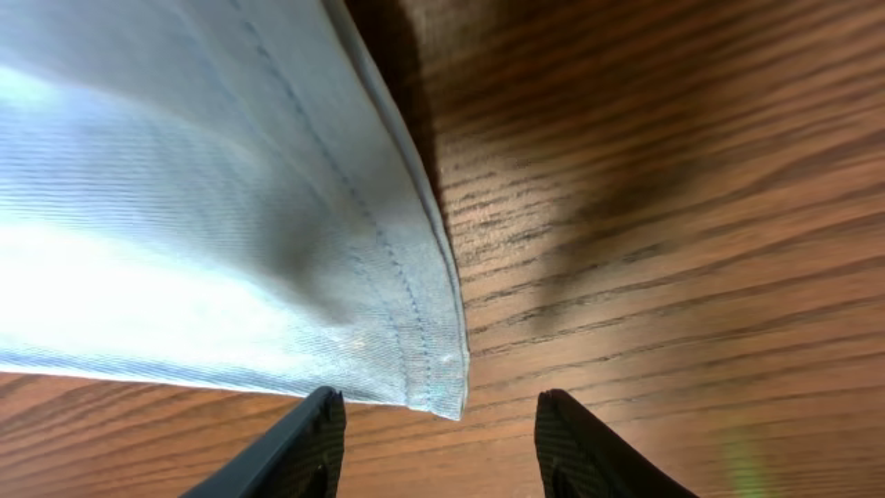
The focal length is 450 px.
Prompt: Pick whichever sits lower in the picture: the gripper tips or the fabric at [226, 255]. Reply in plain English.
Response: The gripper tips are lower in the picture.

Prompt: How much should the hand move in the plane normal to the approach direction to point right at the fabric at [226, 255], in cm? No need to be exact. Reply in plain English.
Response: Aligning the claw with the fabric at [226, 255] in gripper coordinates takes 4 cm to the left and 3 cm up.

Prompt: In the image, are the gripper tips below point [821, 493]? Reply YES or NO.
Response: NO.

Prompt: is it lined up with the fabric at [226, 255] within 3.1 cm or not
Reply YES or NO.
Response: NO

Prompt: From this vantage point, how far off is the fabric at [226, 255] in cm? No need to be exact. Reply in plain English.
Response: The estimated depth of the fabric at [226, 255] from the camera is 9 cm.

